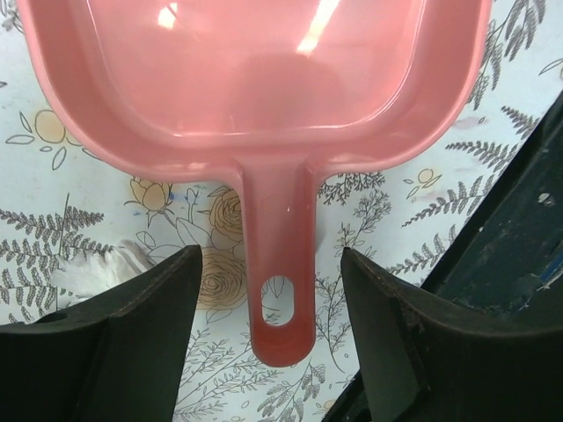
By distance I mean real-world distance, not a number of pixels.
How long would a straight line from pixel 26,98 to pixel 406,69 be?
approx. 14.6 centimeters
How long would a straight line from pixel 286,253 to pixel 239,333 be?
approx. 8.3 centimeters
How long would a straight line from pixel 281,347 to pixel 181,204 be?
approx. 7.7 centimeters
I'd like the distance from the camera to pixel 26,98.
approx. 12.5 centimeters
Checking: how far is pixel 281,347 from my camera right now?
approx. 14.9 centimeters
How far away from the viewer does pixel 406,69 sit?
approx. 13.7 centimeters
